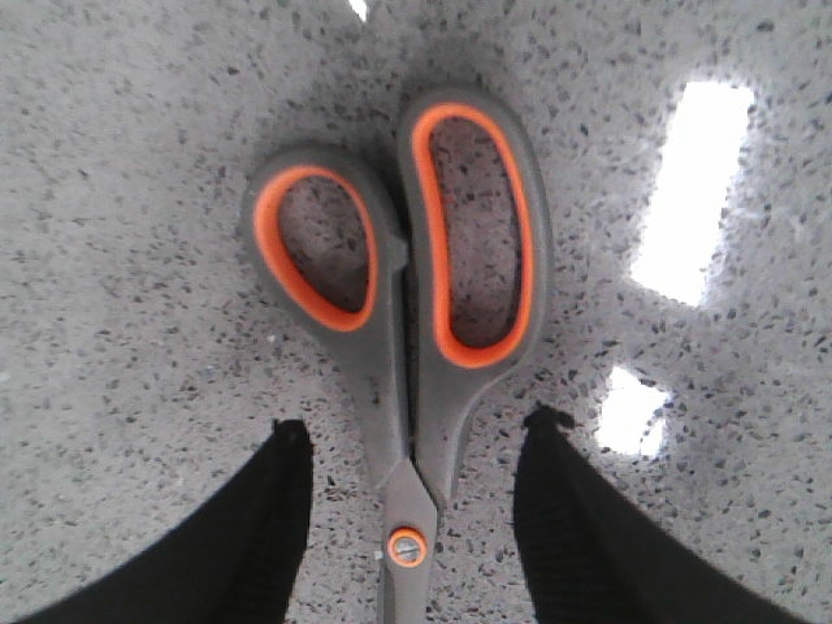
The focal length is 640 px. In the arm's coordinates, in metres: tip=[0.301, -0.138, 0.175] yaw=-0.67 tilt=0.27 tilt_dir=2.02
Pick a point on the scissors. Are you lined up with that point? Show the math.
Scissors: pixel (414, 447)
Where the gripper would land: (453, 380)
Error right in the image ≈ -0.010 m
Error up in the image ≈ -0.021 m
Image right, in the arm's axes = (cos(yaw), sin(yaw)) = (cos(-0.67), sin(-0.67)) = (0.784, -0.621)
Image up, in the arm's axes = (-sin(yaw), cos(yaw)) = (0.621, 0.784)
Move = error right × image right + error up × image up = -0.010 × (0.784, -0.621) + (-0.021) × (0.621, 0.784) = (-0.021, -0.010) m
Target = tip + move = (0.301, -0.138) + (-0.021, -0.010) = (0.280, -0.148) m
Distance to move = √((-0.021)² + (-0.010)²) = 0.023 m
Lined up (within 0.02 m)? 0.023 ≥ 0.02, so no
